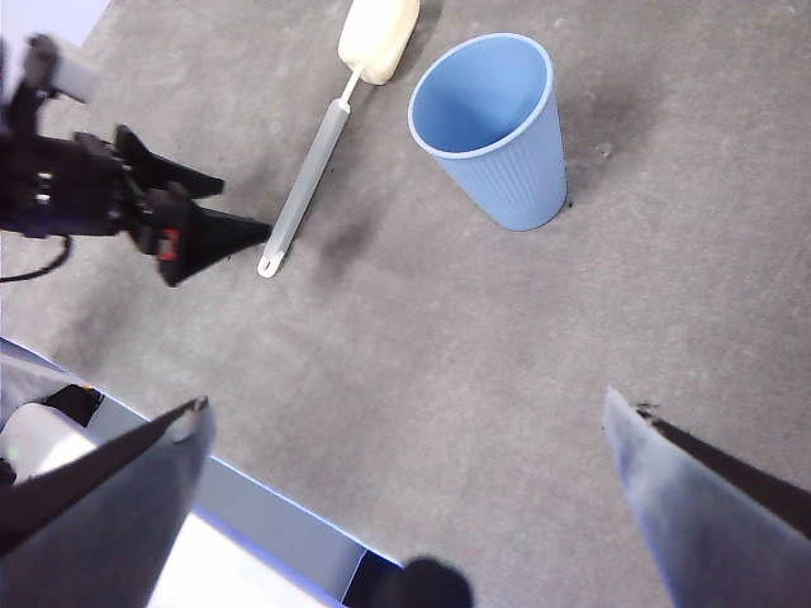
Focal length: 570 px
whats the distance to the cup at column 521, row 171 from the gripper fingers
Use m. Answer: 0.220
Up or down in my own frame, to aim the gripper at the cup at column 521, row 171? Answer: up
